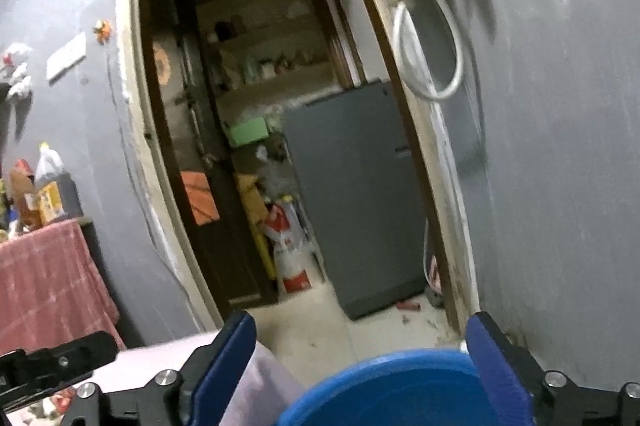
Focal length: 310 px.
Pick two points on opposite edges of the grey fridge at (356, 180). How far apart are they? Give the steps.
Actual size ≈ 83.4 cm
Opposite edges: (332, 95), (392, 304)
Apparent size = √((392 − 332)² + (304 − 95)²) = 217 px
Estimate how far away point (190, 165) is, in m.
1.42
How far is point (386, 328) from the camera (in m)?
1.12
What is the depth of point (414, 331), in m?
1.05
